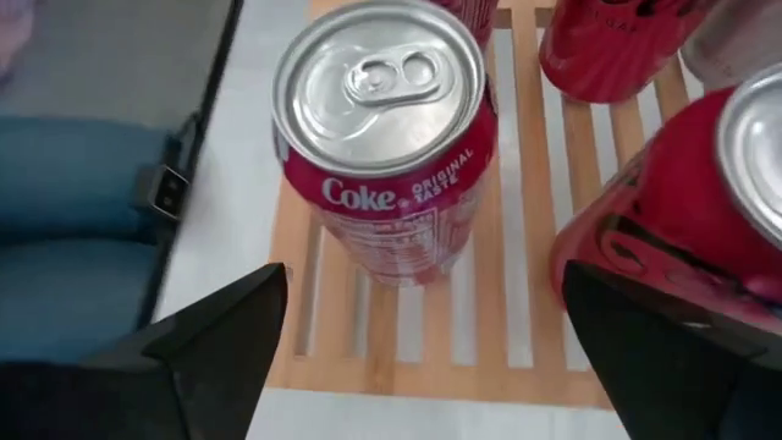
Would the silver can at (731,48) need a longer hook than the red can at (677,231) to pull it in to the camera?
yes
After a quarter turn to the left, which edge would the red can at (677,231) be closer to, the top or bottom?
top
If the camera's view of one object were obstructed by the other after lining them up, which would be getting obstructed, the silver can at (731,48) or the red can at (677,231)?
the silver can
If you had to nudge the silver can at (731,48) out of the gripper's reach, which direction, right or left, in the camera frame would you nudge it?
right
